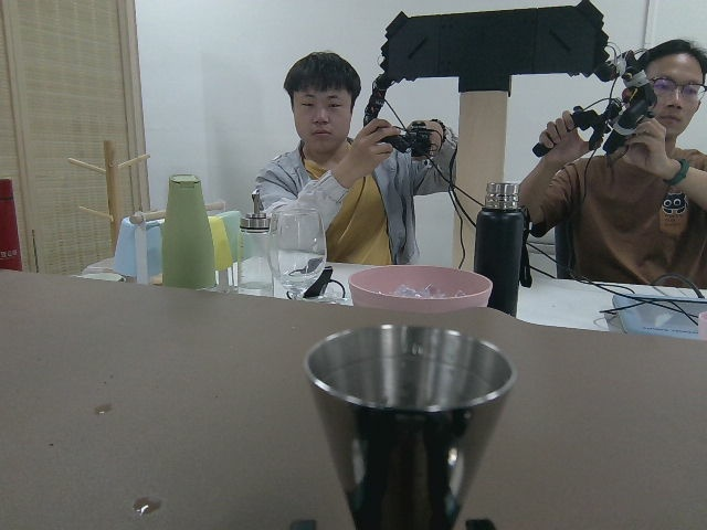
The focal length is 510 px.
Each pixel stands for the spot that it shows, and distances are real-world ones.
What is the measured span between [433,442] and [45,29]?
189.0 cm

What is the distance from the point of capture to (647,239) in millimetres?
1393

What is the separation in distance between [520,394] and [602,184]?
1273 mm

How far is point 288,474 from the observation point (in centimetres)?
26.5

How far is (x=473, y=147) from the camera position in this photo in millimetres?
1065

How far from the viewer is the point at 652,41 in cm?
203.7

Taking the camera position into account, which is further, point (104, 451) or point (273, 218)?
point (273, 218)

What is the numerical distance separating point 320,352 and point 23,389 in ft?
1.061

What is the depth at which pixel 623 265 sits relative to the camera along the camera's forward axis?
1413 mm

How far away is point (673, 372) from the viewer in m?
0.394

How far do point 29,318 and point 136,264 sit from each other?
28.4 cm

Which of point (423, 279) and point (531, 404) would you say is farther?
point (423, 279)

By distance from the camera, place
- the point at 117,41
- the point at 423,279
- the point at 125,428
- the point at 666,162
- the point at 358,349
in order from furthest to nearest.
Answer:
the point at 117,41 → the point at 666,162 → the point at 423,279 → the point at 125,428 → the point at 358,349

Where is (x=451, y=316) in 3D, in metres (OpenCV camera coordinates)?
(0.097, 0.049, 0.514)

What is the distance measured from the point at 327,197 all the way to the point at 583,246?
789 millimetres

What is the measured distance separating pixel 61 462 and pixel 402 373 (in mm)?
228

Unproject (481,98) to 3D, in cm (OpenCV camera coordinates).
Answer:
(25.8, -34.4, 104.4)

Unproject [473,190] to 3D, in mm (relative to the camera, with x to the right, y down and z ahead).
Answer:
(251, -163, 1080)

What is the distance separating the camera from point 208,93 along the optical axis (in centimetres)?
260.1

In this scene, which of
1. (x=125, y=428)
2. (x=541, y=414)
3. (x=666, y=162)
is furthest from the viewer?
(x=666, y=162)

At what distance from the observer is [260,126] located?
2.559 metres

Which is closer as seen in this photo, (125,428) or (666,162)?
(125,428)

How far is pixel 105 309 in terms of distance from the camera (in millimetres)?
537
